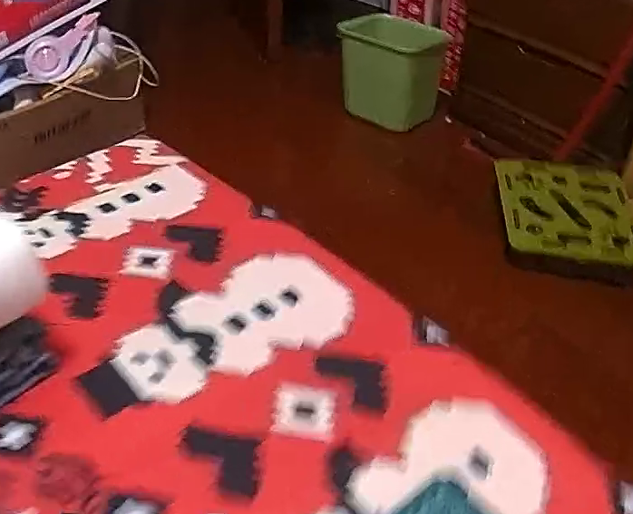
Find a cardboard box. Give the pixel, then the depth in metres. <40, 129>, 1.30m
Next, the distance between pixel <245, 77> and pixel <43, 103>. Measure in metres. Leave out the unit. 0.74
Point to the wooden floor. <484, 278>
